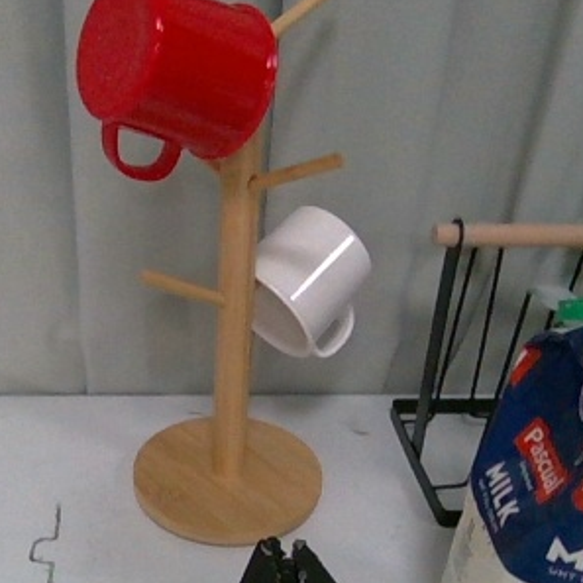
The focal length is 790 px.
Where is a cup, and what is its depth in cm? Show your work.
Position in the image: (311, 262)
Opposite edges: (286, 351), (327, 210)
Size in the image = sqrt((327 - 286)**2 + (351 - 210)**2) = 147 px
Actual size ~ 9.1 cm
Depth = focal length * actual size / size in the image = 790 * 9.1 / 147 = 48.9 cm
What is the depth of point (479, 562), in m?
0.344
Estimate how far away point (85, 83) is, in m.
0.364
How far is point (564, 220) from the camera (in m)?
0.536
